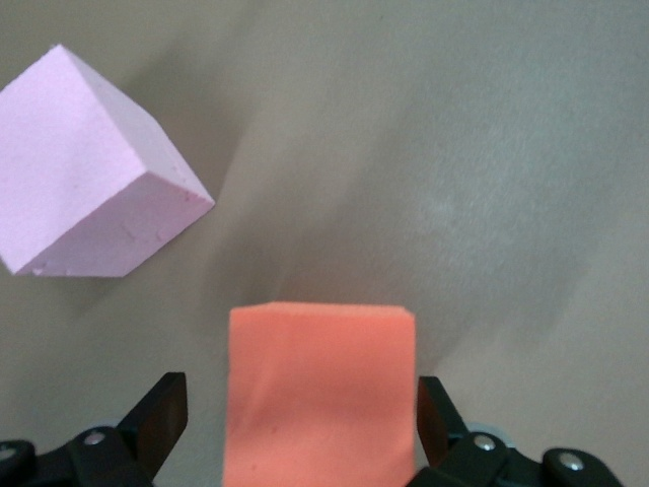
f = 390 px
If the robot picked up the pink block at x=99, y=190, it would carry it to the orange block at x=320, y=386 by moving it to the right in the frame.
the on-screen vertical direction for getting the orange block at x=320, y=386 to the pink block at x=99, y=190 is up
